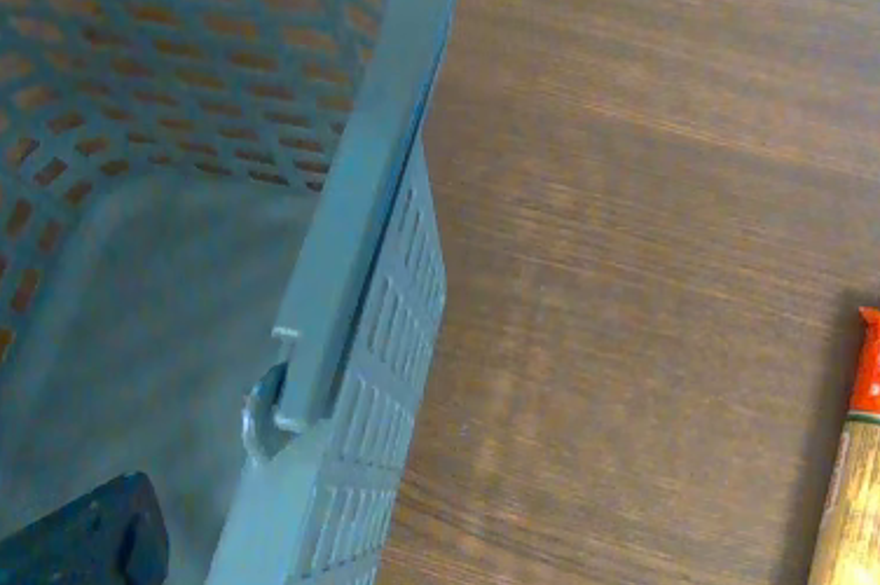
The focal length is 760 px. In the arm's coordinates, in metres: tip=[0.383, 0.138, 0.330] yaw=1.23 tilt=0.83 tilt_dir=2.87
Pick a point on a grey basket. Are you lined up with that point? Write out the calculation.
Grey basket: at (377, 171)
Spot straight below the gripper: (583, 534)
Offset right in the image ~ -0.042 m
Offset up in the image ~ 0.076 m
Image right, in the arm's axes = (cos(yaw), sin(yaw)) = (cos(1.23), sin(1.23)) = (0.334, 0.942)
Image up, in the arm's axes = (-sin(yaw), cos(yaw)) = (-0.942, 0.334)
Move = offset right * image right + offset up * image up = -0.042 * (0.334, 0.942) + 0.076 * (-0.942, 0.334) = (-0.086, -0.014) m
Target = tip + move = (0.383, 0.138) + (-0.086, -0.014) = (0.297, 0.124) m
Length of the move = sqrt((-0.086)**2 + (-0.014)**2) = 0.087 m
Lined up (within 0.02 m)? 0.087 >= 0.02, so no
